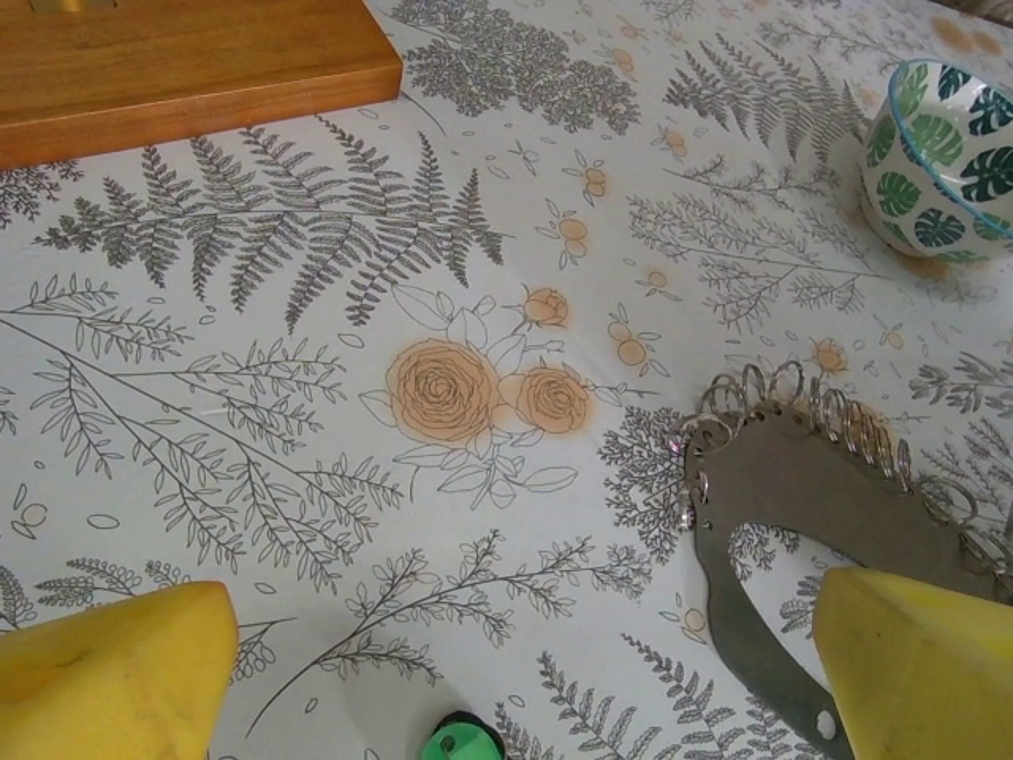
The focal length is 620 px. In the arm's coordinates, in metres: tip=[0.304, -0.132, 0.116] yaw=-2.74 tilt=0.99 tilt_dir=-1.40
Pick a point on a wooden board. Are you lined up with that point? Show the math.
Wooden board: pixel (138, 72)
Spot straight below the gripper: (410, 659)
Offset right in the picture ≈ -0.113 m
Offset up in the picture ≈ 0.185 m
Picture right, in the arm's axes = (cos(yaw), sin(yaw)) = (cos(-2.74), sin(-2.74)) = (-0.920, -0.391)
Picture up, in the arm's axes = (-sin(yaw), cos(yaw)) = (0.391, -0.920)
Move = offset right · picture right + offset up · picture up = -0.113 · (-0.920, -0.391) + 0.185 · (0.391, -0.920) = (0.176, -0.126) m
New position = tip + move = (0.304, -0.132) + (0.176, -0.126) = (0.480, -0.258) m
Length of the move = √(0.176² + (-0.126)²) = 0.216 m
Lined up (within 0.02 m)? 0.216 ≥ 0.02, so no
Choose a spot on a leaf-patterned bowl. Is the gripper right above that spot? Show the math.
Leaf-patterned bowl: pixel (944, 201)
Spot straight below the gripper: (410, 659)
Offset right in the picture ≈ 0.221 m
Offset up in the picture ≈ 0.188 m
Picture right, in the arm's axes = (cos(yaw), sin(yaw)) = (cos(-2.74), sin(-2.74)) = (-0.920, -0.391)
Picture up, in the arm's axes = (-sin(yaw), cos(yaw)) = (0.391, -0.920)
Move = offset right · picture right + offset up · picture up = 0.221 · (-0.920, -0.391) + 0.188 · (0.391, -0.920) = (-0.130, -0.259) m
New position = tip + move = (0.304, -0.132) + (-0.130, -0.259) = (0.174, -0.391) m
Length of the move = √((-0.130)² + (-0.259)²) = 0.290 m
Lined up (within 0.02 m)? 0.290 ≥ 0.02, so no
